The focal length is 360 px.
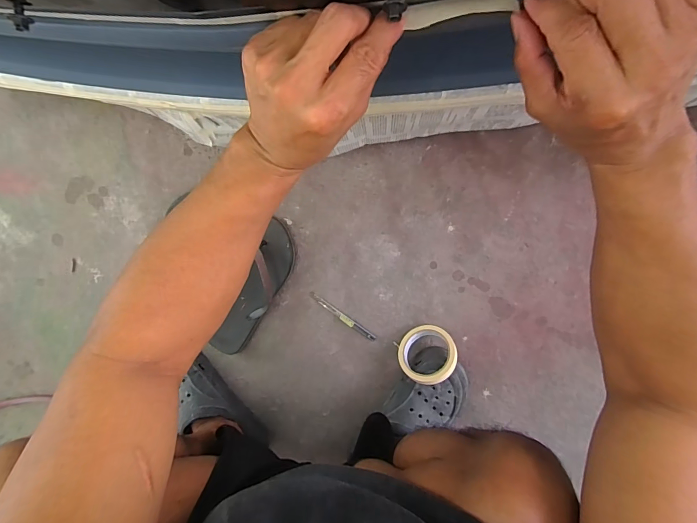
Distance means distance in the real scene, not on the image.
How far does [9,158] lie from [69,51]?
26.8 cm

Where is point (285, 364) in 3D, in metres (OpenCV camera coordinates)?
(-0.121, 0.200, 0.703)

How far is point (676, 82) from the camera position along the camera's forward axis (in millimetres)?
197

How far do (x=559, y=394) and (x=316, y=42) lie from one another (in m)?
0.684

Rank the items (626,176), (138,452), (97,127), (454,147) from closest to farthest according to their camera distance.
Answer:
1. (138,452)
2. (626,176)
3. (454,147)
4. (97,127)

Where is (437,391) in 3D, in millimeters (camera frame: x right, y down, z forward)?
(151, 221, 617)

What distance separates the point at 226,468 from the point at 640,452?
0.455m

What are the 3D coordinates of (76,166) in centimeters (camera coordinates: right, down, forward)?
(-51.4, -17.9, 68.6)

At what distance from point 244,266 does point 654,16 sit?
0.299 m

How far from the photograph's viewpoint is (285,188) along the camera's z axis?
291 mm

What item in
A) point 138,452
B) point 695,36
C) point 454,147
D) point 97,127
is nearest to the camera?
point 695,36

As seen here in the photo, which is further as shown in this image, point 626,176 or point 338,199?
point 338,199

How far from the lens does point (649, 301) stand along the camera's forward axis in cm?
26.8

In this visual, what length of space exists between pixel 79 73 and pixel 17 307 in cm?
49.4

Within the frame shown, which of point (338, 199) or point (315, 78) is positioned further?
point (338, 199)

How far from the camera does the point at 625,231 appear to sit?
0.883 ft

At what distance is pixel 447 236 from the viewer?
63.1 centimetres

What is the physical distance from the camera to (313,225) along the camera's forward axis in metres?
0.656

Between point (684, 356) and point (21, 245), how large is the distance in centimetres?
101.0

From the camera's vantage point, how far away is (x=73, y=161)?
2.259 ft

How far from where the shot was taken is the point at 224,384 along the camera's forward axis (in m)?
0.708

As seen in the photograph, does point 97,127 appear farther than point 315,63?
Yes

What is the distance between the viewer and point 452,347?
23.68 inches
